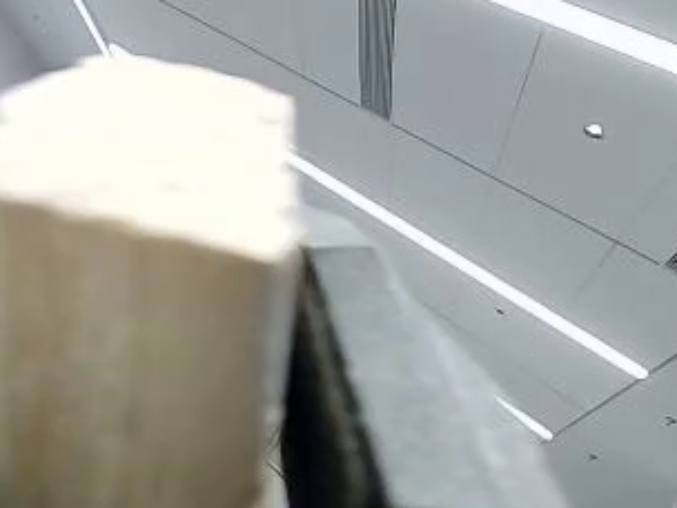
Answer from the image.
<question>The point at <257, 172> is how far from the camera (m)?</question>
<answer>0.064 m</answer>
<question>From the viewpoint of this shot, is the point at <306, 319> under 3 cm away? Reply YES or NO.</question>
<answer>NO</answer>
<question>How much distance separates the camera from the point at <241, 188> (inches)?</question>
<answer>2.4 in</answer>
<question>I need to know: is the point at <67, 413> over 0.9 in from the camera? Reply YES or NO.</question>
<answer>YES</answer>
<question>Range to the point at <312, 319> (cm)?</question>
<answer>6.8 cm</answer>
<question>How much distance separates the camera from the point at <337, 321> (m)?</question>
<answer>0.067 m</answer>
